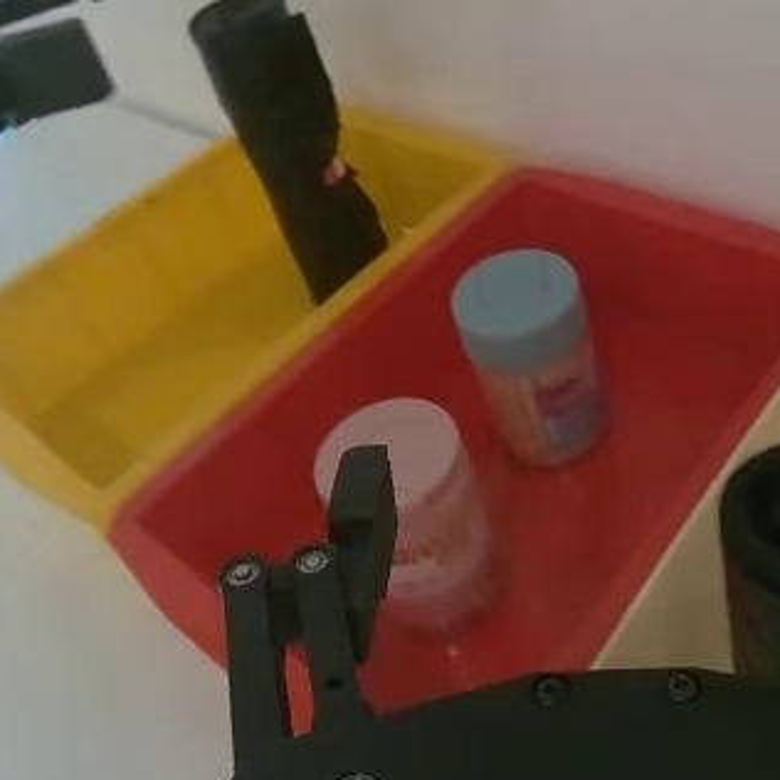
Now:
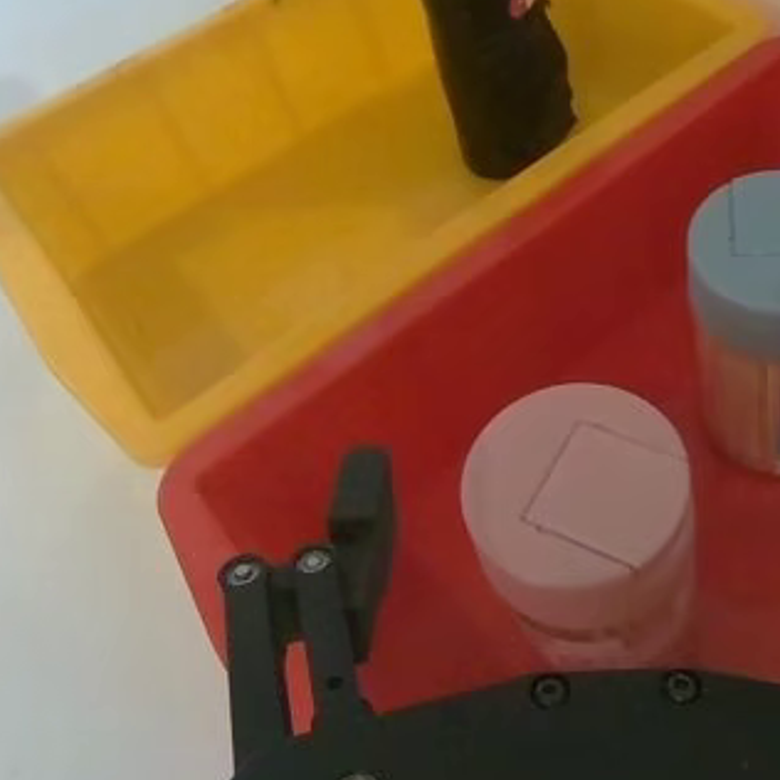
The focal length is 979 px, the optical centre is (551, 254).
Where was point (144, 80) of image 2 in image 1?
[54, 272]
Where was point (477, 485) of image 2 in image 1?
[326, 469]
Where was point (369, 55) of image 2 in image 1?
[228, 233]
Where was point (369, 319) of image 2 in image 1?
[245, 396]
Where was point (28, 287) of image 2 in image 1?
out of view
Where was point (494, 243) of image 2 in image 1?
[328, 333]
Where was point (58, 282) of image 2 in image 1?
[10, 417]
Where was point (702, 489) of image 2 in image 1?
[504, 487]
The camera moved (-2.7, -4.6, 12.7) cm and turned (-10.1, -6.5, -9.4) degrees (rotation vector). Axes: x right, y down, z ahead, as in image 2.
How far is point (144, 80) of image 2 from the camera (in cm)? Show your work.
Match in image 1: (54, 272)
Lens distortion: small
With the camera's turn undone = (54, 272) rotated by (10.1, 6.5, 9.4) degrees = (196, 31)
Parallax in x = 196 − 144 = 52 px
Pixels from centre = 196 − 551 = -355 px
Depth = (focal length × move right − pixels from centre × move ahead) / parallax = (979 × (-2.7) − (-355) × 12.7) / 52 = (-2643.3 − (-4508.5)) / 52 = 1865.2 / 52 = 35.9 cm
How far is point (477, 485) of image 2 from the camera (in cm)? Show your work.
Match in image 1: (326, 469)
Lens distortion: small
With the camera's turn undone = (326, 469) rotated by (10.1, 6.5, 9.4) degrees = (427, 262)
Parallax in y = 262 − 485 = -223 px
Pixels from centre = 262 − 254 = 8 px
Depth = (focal length × move down − pixels from centre × move ahead) / parallax = (979 × (-4.6) − 8 × 12.7) / (-223) = (-4503.4 − 101.6) / (-223) = -4605 / (-223) = 20.7 cm
